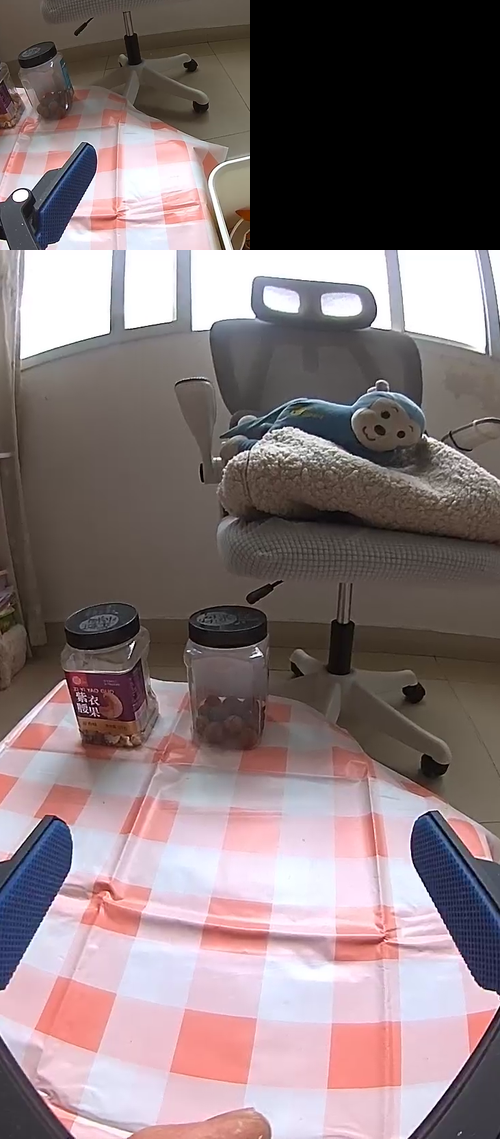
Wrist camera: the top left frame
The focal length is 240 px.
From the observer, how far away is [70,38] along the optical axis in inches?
53.48

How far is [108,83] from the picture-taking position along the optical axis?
3.114 feet

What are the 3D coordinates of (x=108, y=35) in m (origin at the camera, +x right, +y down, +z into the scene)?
(-0.115, -0.508, 1.341)

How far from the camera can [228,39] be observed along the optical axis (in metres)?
1.280

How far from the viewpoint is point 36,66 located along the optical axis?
0.486 meters

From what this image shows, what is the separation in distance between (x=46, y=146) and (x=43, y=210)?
45.6 cm

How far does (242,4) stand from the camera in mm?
1143

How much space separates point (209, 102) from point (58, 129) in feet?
2.008

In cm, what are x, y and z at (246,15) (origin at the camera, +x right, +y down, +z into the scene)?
(70.0, -64.2, 118.4)

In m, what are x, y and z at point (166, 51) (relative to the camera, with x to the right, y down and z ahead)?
(0.231, -0.417, 1.315)

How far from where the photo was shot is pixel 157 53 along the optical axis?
1.304m

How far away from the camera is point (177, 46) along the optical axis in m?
1.323

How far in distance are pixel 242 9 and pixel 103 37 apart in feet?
2.765

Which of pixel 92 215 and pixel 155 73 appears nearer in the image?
pixel 92 215

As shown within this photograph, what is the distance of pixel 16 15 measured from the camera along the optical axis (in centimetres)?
125.8

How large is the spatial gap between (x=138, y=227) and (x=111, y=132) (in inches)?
8.40

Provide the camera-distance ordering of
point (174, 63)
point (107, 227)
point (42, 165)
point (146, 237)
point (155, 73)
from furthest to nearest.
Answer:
point (174, 63) > point (155, 73) > point (42, 165) > point (107, 227) > point (146, 237)

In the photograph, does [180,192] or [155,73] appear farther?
[155,73]

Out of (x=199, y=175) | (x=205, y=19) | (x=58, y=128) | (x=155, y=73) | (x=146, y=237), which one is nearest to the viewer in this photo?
(x=146, y=237)

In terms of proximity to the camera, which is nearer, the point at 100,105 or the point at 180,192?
the point at 180,192

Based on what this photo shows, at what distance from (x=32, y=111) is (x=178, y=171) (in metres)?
0.406

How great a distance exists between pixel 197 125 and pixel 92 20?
0.872m

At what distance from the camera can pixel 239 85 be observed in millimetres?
934
